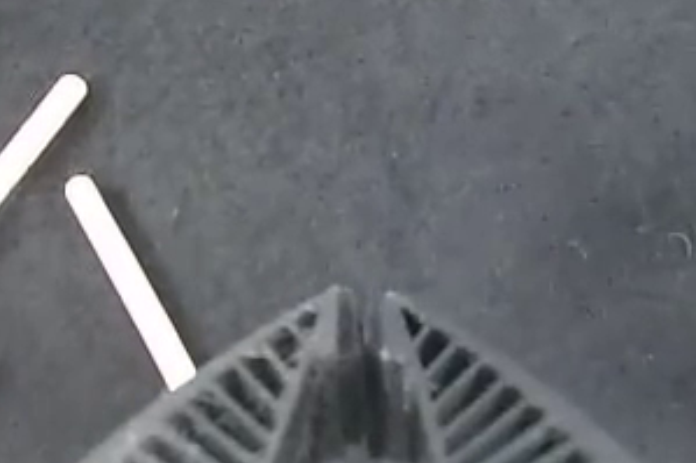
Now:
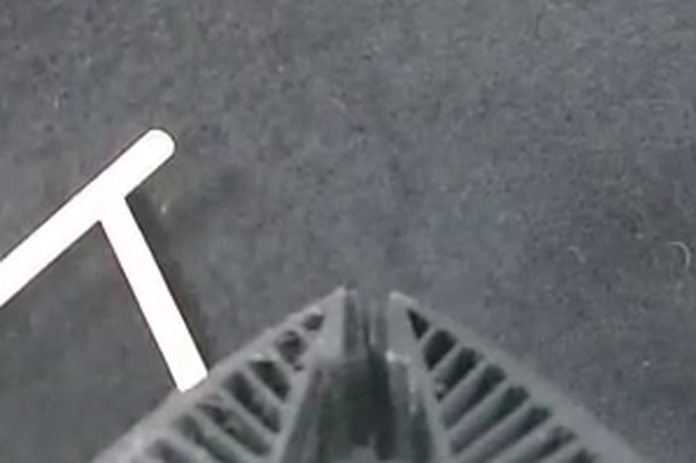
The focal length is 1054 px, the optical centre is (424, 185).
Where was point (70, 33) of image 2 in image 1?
[68, 48]
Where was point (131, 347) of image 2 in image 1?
[137, 358]
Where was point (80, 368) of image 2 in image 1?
[87, 381]
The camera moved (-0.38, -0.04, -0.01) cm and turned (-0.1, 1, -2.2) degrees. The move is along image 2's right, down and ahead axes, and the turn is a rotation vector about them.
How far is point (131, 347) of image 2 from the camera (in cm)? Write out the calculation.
Same point in image 1: (137, 358)
Lens distortion: small
With the camera's turn undone = (137, 358) rotated by (0.1, -1, 2.2) degrees = (111, 345)
Disparity in x = 111 - 131 = -20 px
Pixels from centre = 111 - 424 = -313 px
Depth = (focal length × move right - pixels from centre × move ahead) / disparity = (1054 × (-0.38) - (-313) × (-0.01)) / (-20) = (-400.52 - 3.13) / (-20) = -403.65 / (-20) = 20.2 cm
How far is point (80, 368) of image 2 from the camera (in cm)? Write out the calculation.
Same point in image 1: (87, 381)
Lens distortion: small
With the camera's turn undone = (87, 381) rotated by (0.1, -1, 2.2) degrees = (59, 367)
Disparity in x = 59 - 80 = -21 px
Pixels from centre = 59 - 424 = -365 px
Depth = (focal length × move right - pixels from centre × move ahead) / disparity = (1054 × (-0.38) - (-365) × (-0.01)) / (-21) = (-400.52 - 3.65) / (-21) = -404.17 / (-21) = 19.2 cm
